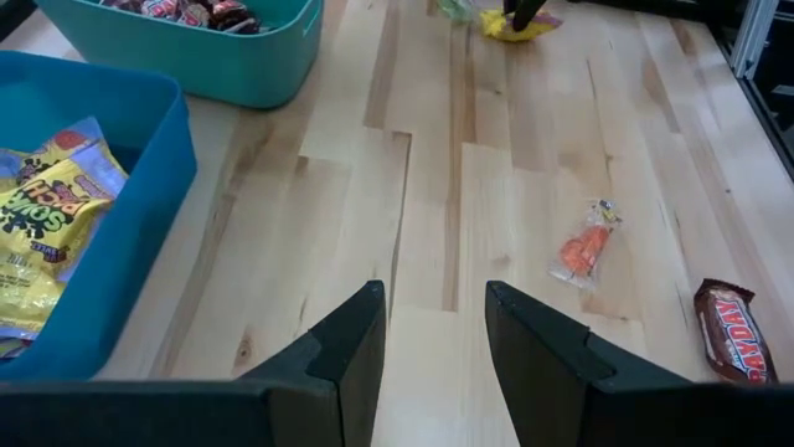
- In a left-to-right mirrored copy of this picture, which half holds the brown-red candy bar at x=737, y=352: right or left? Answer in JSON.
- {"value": "left"}
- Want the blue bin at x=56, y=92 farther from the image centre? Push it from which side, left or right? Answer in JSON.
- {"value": "right"}
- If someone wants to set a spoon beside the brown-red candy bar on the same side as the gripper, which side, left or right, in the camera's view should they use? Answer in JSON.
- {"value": "left"}
